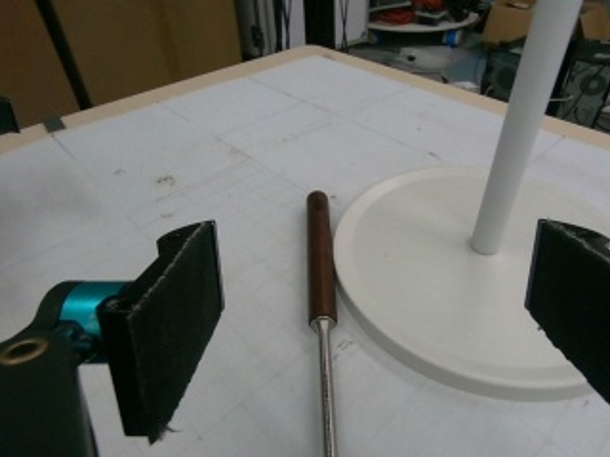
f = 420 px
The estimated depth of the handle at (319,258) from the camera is 27 centimetres.
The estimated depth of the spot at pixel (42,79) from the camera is 178 centimetres.
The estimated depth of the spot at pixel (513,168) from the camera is 23 centimetres.
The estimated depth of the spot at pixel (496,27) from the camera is 235 centimetres.
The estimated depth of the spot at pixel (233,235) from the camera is 32 centimetres.
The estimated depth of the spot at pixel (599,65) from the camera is 141 centimetres.
